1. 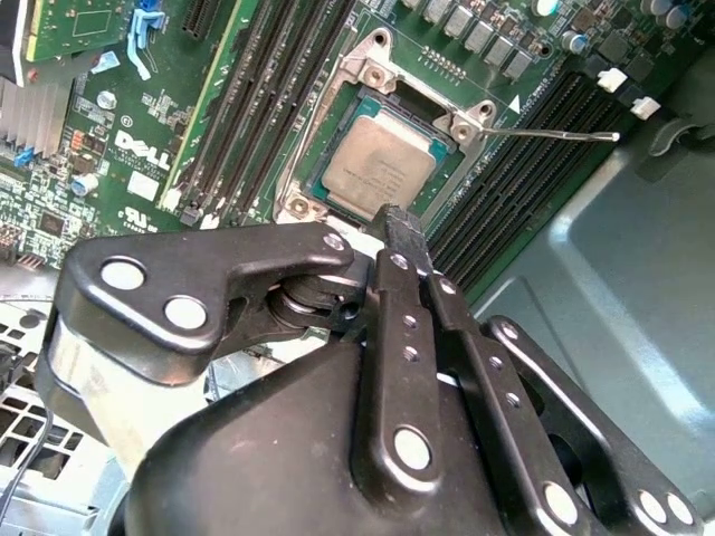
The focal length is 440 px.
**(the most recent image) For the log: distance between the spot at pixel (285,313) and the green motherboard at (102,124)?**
15.6 cm.

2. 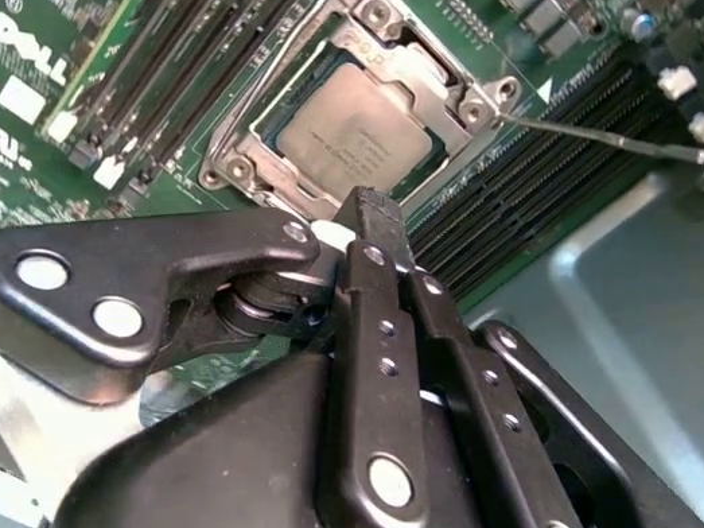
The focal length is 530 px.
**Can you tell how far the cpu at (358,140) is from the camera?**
18.2 cm.

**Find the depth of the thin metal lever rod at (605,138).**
14.4 cm.

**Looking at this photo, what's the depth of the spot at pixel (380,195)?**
16.1 cm.

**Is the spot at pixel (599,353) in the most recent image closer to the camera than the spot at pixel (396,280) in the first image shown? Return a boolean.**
False

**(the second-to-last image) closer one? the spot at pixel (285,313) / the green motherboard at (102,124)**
The spot at pixel (285,313).

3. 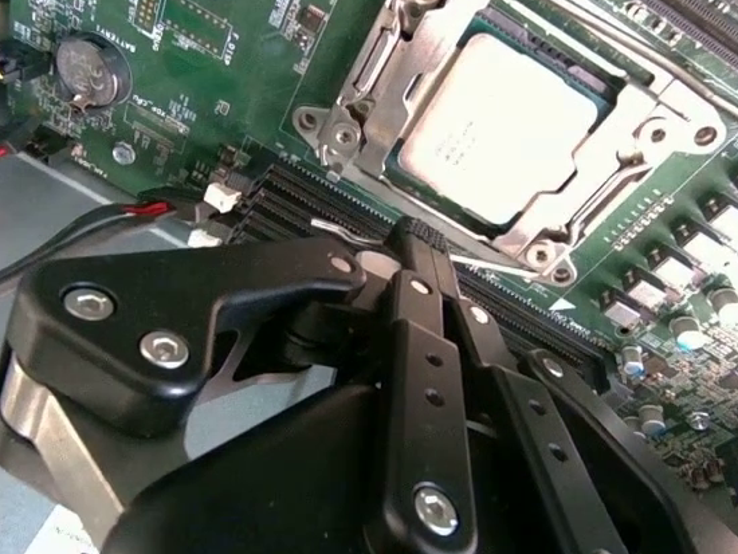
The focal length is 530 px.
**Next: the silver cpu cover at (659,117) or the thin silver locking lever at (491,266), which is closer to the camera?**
The silver cpu cover.

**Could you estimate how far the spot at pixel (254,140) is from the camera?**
16.9 cm.

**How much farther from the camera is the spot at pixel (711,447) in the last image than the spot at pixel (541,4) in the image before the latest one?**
4.0 cm.

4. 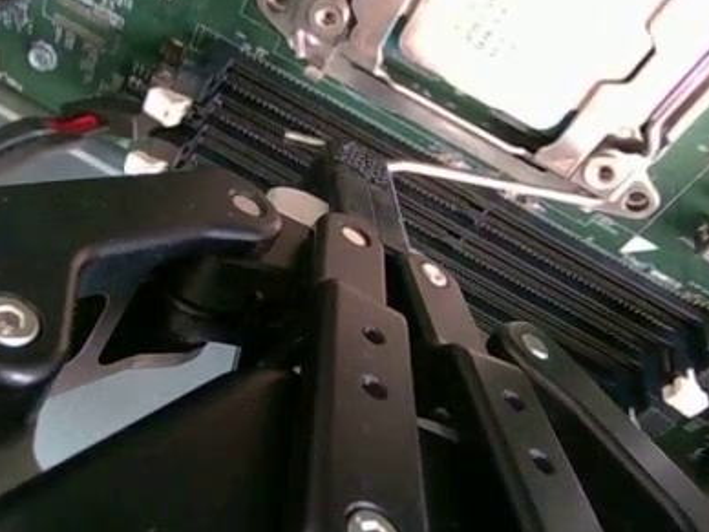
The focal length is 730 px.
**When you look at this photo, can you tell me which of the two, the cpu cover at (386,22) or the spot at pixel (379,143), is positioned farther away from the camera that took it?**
The spot at pixel (379,143).

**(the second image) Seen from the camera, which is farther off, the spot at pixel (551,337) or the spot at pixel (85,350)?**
The spot at pixel (551,337).

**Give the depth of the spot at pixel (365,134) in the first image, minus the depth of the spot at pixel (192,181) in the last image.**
8.1 cm.

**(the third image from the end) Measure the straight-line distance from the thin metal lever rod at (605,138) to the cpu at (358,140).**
7.6 cm.

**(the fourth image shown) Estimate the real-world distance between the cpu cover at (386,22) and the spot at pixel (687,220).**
8.3 cm.

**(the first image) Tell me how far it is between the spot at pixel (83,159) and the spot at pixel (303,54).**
11.6 cm.

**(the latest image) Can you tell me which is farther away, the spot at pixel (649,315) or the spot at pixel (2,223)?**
The spot at pixel (649,315).

